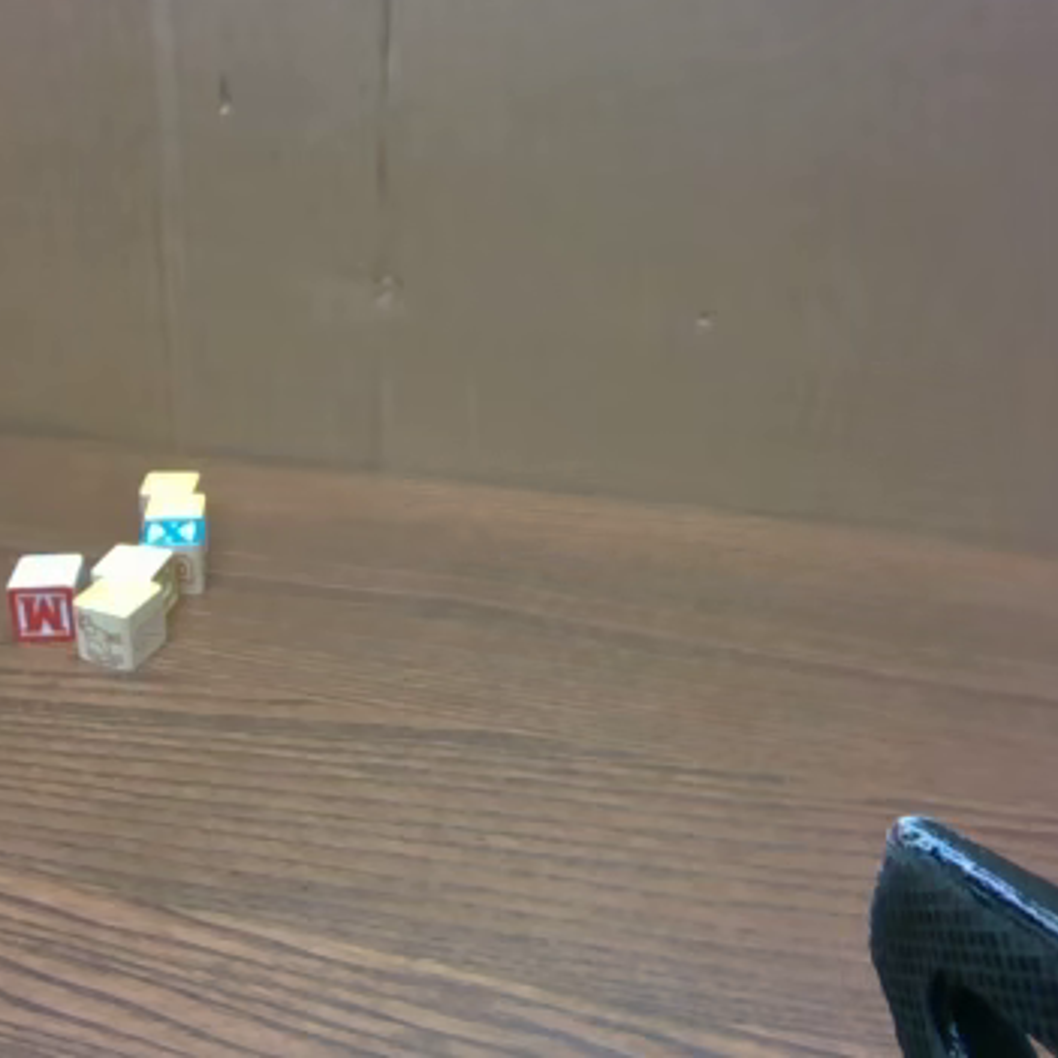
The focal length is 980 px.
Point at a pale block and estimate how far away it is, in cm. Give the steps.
Pixel: (119, 607)
Endpoints: (122, 580), (122, 670)
Apparent size = 670 - 580 = 90 px
Actual size ≈ 4.1 cm
Depth = focal length × actual size / apparent size = 980 × 4.1 / 90 = 44.6 cm
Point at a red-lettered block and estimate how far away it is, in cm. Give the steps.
Pixel: (46, 580)
Endpoints: (45, 556), (45, 640)
Apparent size = 640 - 556 = 84 px
Actual size ≈ 4.0 cm
Depth = focal length × actual size / apparent size = 980 × 4.0 / 84 = 46.7 cm
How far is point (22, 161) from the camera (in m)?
0.63
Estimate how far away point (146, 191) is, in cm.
62.0
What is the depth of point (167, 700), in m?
0.42
